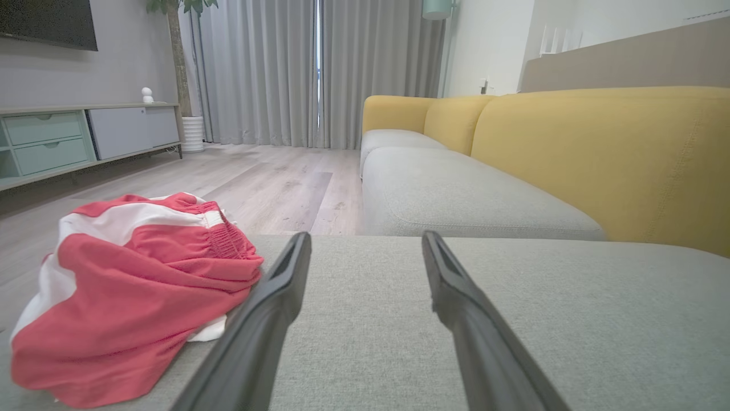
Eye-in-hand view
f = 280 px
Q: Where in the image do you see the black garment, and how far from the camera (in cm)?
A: Not in frame
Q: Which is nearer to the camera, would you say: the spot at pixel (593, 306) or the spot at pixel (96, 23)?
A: The spot at pixel (593, 306)
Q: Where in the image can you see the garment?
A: (137, 285)
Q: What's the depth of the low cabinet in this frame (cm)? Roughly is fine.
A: About 151 centimetres
